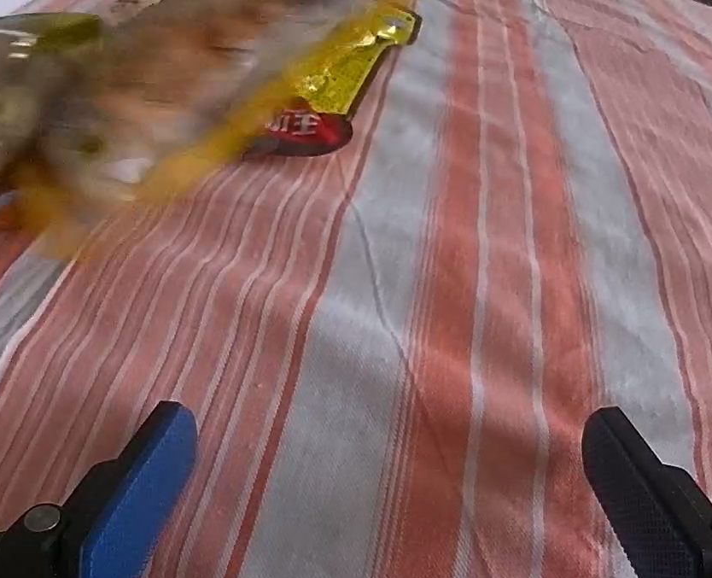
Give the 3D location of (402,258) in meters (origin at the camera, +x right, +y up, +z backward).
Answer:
(0.013, 0.009, -0.146)

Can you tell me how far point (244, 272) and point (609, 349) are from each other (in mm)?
99

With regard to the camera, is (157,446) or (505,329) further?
(505,329)

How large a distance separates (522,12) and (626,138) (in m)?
0.18

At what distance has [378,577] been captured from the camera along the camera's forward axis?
8.9cm

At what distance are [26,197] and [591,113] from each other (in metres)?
0.23

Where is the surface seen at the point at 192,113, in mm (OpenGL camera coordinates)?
(-56, 59, -166)

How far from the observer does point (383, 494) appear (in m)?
0.10

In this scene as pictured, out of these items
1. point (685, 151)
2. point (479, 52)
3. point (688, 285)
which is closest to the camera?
point (688, 285)

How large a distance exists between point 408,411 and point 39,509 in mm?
77

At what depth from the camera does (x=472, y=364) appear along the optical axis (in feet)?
0.40

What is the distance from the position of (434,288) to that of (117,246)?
0.10 metres

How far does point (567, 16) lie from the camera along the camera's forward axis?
0.34 metres

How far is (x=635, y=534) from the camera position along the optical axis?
0.08 meters

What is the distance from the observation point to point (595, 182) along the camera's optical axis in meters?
0.18

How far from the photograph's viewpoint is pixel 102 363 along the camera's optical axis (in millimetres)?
119

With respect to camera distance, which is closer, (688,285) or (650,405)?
(650,405)

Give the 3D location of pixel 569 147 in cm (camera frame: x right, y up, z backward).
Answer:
(8.5, 5.6, -19.3)

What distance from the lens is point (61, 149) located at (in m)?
0.14

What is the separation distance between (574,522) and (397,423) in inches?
1.73

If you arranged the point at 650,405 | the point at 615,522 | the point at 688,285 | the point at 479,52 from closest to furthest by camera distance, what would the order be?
the point at 615,522, the point at 650,405, the point at 688,285, the point at 479,52

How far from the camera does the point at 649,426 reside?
0.352 feet
